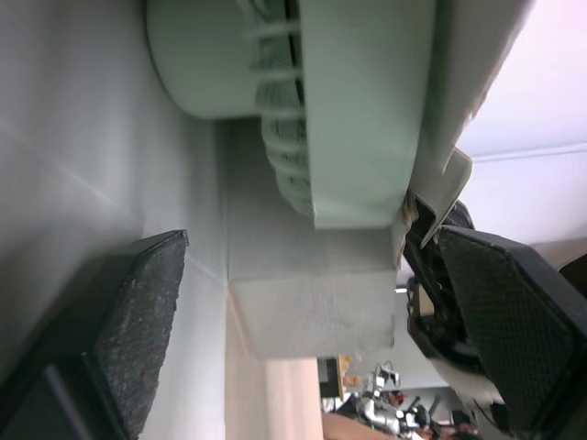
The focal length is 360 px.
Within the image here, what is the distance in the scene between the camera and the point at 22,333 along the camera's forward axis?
6.5 cm

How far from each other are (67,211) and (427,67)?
79 millimetres

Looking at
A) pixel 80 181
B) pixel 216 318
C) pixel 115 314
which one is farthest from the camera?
pixel 216 318

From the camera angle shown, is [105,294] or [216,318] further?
[216,318]

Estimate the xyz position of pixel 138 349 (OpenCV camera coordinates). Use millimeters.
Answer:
(-30, 25, 69)

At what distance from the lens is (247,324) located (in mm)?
204

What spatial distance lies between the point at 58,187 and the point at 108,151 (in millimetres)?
19

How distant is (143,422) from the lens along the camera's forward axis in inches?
2.84

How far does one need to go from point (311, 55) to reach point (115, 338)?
0.060 m

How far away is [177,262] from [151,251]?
16 mm

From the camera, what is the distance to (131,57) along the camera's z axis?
0.333 ft

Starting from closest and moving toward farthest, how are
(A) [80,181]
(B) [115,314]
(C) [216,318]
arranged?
(B) [115,314]
(A) [80,181]
(C) [216,318]

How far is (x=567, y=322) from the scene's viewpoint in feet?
0.198

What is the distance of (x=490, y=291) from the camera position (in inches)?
3.05

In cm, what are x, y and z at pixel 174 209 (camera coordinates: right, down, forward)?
(-4.0, -0.4, 12.2)

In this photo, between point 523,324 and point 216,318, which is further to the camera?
point 216,318

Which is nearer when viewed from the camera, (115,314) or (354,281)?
(115,314)

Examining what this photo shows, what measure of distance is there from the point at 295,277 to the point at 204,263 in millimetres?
46

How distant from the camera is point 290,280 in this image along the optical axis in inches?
6.96

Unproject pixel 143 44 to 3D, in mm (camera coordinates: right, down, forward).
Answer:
(-45, -53, 107)

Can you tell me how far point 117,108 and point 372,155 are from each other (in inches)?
2.66

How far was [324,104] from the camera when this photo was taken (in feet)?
0.230

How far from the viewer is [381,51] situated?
0.064 meters
